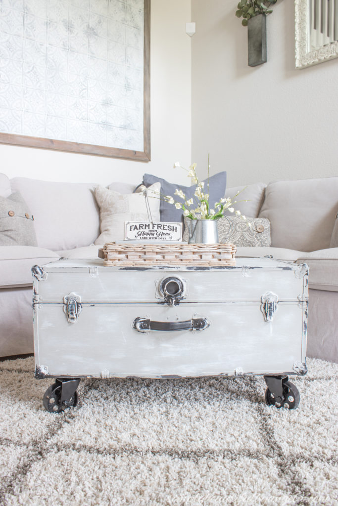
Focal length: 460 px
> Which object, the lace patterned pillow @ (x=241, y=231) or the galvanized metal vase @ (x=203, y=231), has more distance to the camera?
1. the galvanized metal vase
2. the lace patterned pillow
2.
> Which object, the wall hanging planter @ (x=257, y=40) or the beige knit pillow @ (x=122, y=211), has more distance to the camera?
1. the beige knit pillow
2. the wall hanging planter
2.
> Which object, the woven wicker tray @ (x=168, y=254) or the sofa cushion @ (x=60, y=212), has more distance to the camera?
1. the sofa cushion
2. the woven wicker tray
1.
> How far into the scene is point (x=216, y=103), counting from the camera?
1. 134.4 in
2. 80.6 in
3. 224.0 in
1.
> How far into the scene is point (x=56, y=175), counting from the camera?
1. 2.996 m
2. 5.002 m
1.
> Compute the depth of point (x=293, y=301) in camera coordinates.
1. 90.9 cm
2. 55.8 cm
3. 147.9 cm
3.
